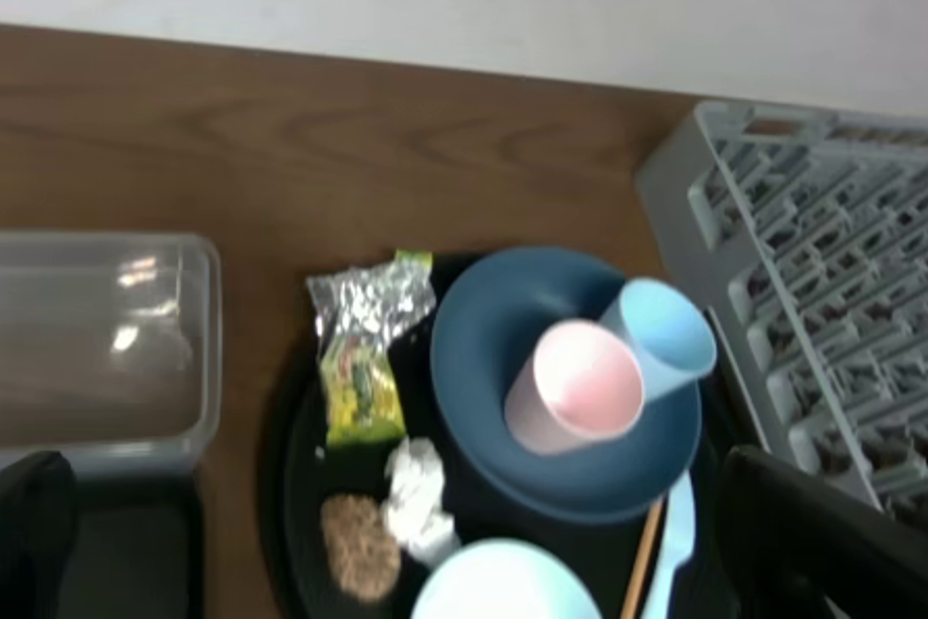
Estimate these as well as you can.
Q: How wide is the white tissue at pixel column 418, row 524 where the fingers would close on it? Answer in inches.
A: Approximately 1.4in
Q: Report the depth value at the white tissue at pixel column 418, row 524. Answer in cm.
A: Approximately 40.3cm
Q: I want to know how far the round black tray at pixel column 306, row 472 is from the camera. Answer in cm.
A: Approximately 44.1cm
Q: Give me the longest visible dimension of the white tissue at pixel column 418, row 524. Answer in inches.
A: Approximately 2.9in
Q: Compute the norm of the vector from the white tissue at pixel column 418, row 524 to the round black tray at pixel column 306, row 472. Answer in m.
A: Approximately 0.084m
